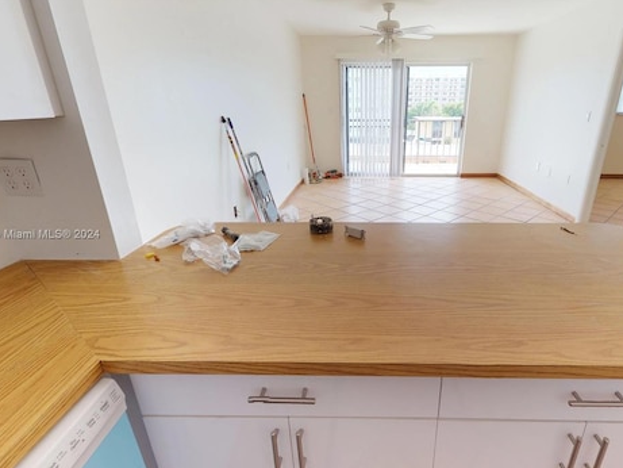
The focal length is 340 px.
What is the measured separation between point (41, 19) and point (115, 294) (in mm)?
653

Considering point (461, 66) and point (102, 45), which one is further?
point (461, 66)

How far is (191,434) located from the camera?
2.56 ft

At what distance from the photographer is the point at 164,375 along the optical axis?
0.72 m

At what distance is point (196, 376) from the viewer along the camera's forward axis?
710 millimetres

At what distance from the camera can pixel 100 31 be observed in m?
1.41

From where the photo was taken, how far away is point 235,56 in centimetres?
280

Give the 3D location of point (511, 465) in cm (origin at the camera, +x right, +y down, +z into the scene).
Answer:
(45, 52, 69)

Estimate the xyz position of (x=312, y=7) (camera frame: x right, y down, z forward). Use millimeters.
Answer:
(48, -2450, 3681)

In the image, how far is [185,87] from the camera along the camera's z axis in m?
2.06

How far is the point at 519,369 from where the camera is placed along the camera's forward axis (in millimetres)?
547

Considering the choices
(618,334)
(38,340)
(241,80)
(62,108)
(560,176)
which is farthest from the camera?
(560,176)

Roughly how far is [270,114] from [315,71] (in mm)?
2161

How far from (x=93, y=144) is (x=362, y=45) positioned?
16.9 ft

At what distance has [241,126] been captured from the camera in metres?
2.95

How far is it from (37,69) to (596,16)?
430 centimetres

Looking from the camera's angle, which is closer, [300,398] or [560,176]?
[300,398]

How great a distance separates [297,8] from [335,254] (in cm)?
371

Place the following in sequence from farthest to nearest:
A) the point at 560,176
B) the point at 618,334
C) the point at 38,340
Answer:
the point at 560,176 > the point at 38,340 > the point at 618,334

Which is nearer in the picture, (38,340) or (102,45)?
(38,340)

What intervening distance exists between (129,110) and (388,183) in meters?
4.35

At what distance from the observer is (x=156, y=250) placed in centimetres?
116

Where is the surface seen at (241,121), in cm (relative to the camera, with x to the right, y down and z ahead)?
(-56, -95, 294)
